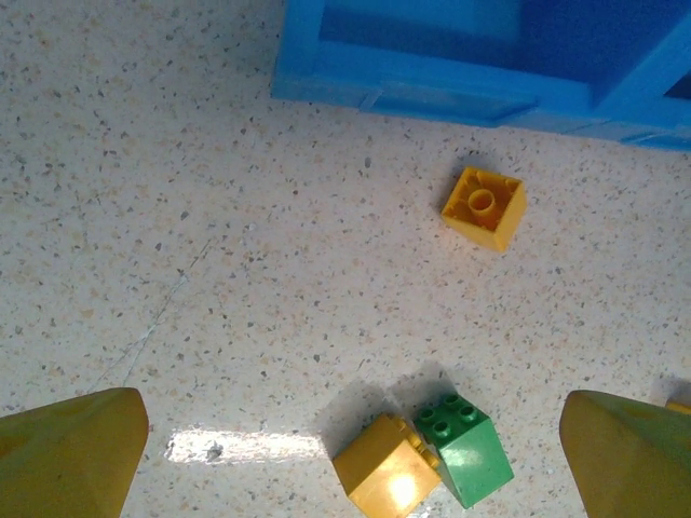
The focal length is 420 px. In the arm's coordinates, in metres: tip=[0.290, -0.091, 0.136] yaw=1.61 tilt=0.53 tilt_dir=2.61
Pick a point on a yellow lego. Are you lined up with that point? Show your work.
Yellow lego: pixel (486, 207)
Spot straight below the gripper: (279, 318)
Gap right in the picture ~ 0.108 m
Gap up in the picture ~ 0.057 m
Picture right, in the arm's axes = (cos(yaw), sin(yaw)) = (cos(1.61), sin(1.61)) = (-0.039, 0.999)
Picture up, in the arm's axes = (-sin(yaw), cos(yaw)) = (-0.999, -0.039)
Move = gap right * picture right + gap up * picture up = 0.108 * (-0.039, 0.999) + 0.057 * (-0.999, -0.039) = (-0.061, 0.106) m
Target = tip + move = (0.290, -0.091) + (-0.061, 0.106) = (0.229, 0.015) m
Length of the move = sqrt((-0.061)**2 + 0.106**2) = 0.122 m
Lined up (within 0.02 m)? 0.122 >= 0.02, so no
